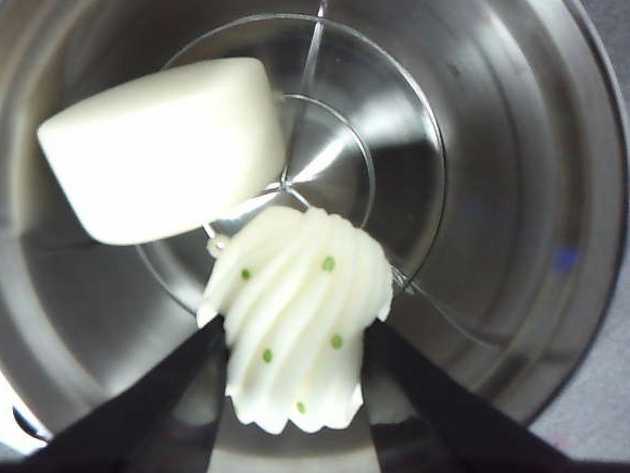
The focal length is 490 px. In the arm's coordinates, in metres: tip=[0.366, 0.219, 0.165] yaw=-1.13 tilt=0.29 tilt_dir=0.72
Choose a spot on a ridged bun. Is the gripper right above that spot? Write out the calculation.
Ridged bun: pixel (299, 322)
Spot straight below the gripper: (295, 328)
Gap right in the picture: about 0.002 m
Gap up in the picture: about 0.008 m
Picture right, in the arm's axes = (cos(yaw), sin(yaw)) = (cos(-1.13), sin(-1.13)) = (0.427, -0.904)
Picture up, in the arm's axes = (-sin(yaw), cos(yaw)) = (0.904, 0.427)
Move = gap right * picture right + gap up * picture up = 0.002 * (0.427, -0.904) + 0.008 * (0.904, 0.427) = (0.008, 0.002) m
Goal = tip + move = (0.366, 0.219) + (0.008, 0.002) = (0.374, 0.221) m
Length of the move = sqrt(0.008^2 + 0.002^2) = 0.008 m
Lined up (within 0.02 m)? 0.008 < 0.02, so yes
